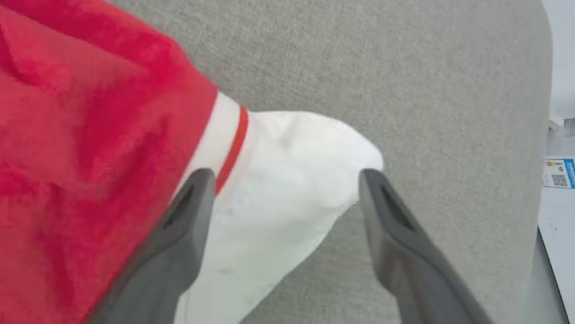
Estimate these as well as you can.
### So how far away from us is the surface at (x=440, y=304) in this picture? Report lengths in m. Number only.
0.069

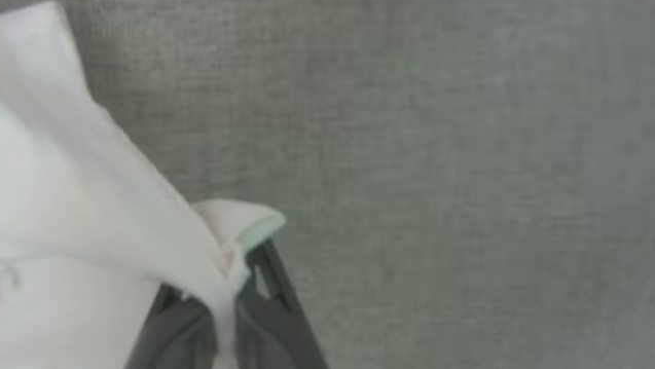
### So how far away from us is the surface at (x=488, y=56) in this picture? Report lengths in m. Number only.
0.136

